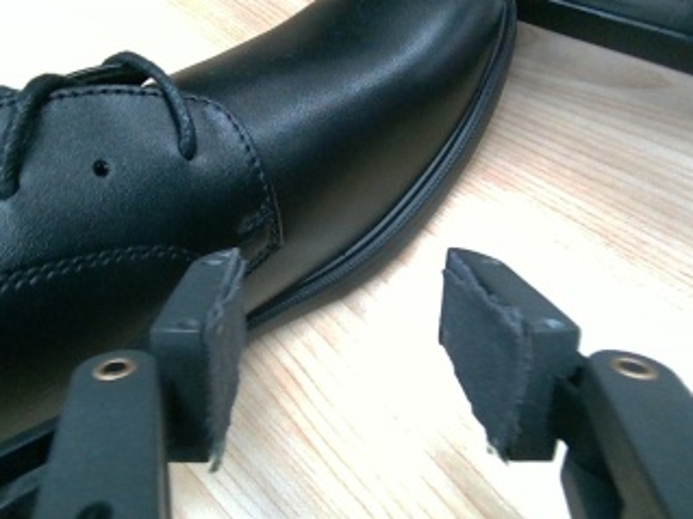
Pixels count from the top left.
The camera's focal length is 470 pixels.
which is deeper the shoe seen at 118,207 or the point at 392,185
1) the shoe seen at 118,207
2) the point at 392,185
2
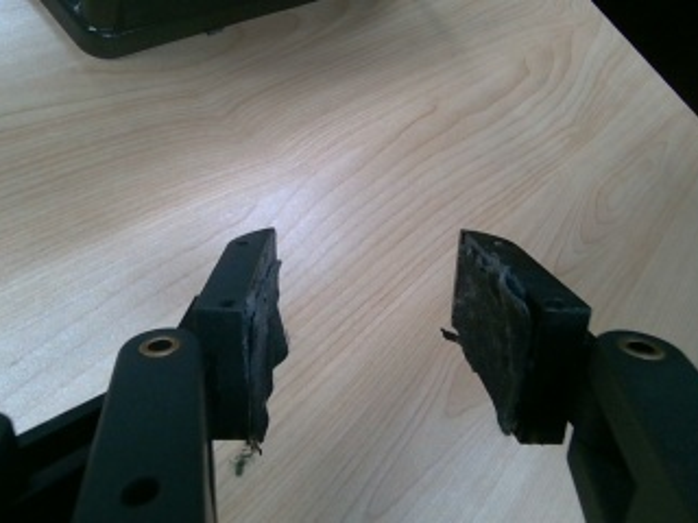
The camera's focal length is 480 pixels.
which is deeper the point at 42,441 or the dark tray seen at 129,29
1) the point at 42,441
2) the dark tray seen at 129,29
2
